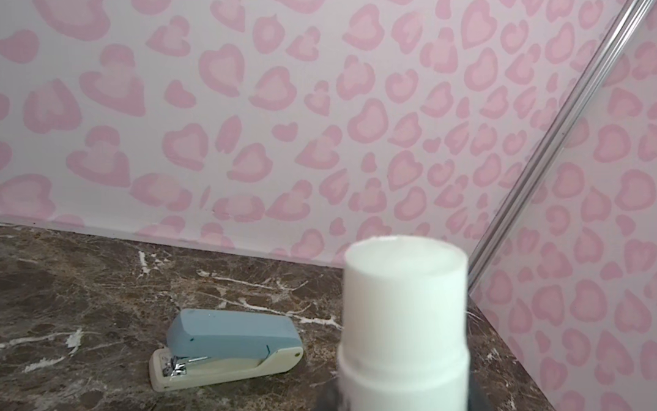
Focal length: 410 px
Give me the depth of the point at 419,341. In inches, please. Format: JSON
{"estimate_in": 2.7}
Please tell me the depth of the point at 407,378 as seen from the camera. In inches, please. Format: JSON
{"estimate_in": 2.7}
Tell me the distance from the camera to the point at 200,211. In inches, please. Format: JSON
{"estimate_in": 25.4}
